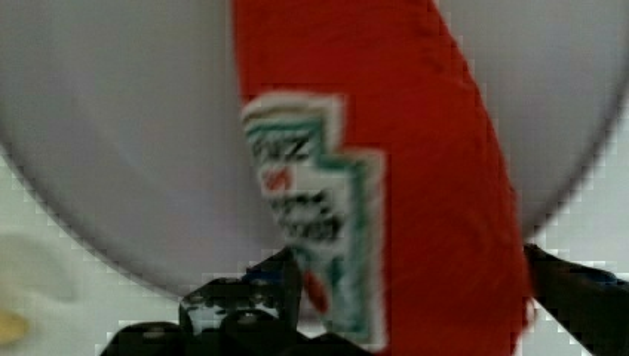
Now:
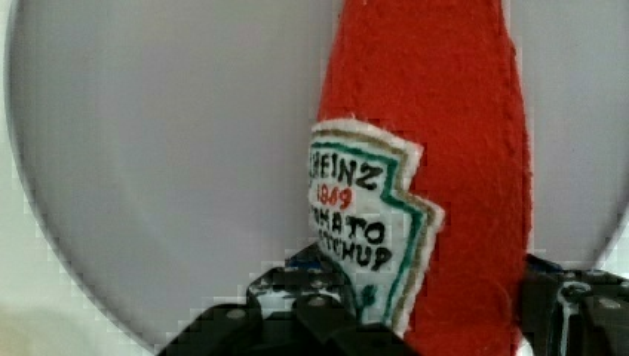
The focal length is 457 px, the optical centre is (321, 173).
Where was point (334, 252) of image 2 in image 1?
moved
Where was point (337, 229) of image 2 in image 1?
moved
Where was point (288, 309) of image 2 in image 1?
on the gripper
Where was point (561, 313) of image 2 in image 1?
on the gripper
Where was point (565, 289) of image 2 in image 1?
on the gripper
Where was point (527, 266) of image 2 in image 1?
on the gripper
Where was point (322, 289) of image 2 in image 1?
on the gripper
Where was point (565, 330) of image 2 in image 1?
on the gripper
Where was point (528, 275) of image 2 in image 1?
on the gripper
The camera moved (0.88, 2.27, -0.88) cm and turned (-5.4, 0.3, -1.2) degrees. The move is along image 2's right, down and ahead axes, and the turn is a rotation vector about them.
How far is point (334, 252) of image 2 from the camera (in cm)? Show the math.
In image 1: it moved, so can't triangulate
Depth ≈ 13.6 cm
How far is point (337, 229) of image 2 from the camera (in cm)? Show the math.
In image 1: it moved, so can't triangulate
Depth ≈ 13.6 cm
